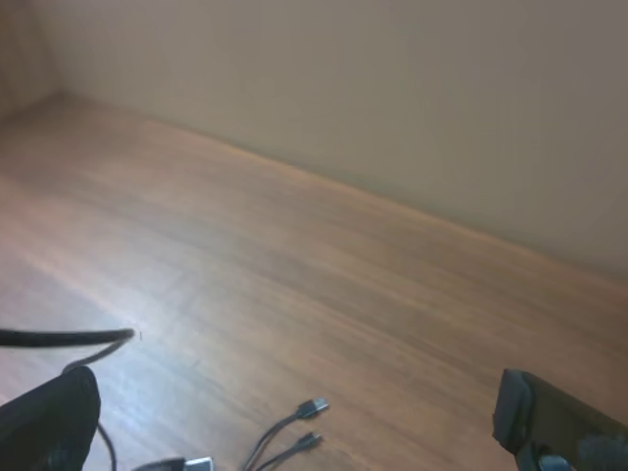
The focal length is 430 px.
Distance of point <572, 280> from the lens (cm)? 57.3 cm.
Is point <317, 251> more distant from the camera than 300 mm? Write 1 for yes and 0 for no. 1
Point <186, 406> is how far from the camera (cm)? 45.0 cm.
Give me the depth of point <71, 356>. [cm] 48.9 cm.
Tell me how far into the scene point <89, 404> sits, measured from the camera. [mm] 90 mm.
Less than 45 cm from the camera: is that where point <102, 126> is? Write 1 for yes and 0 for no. 0
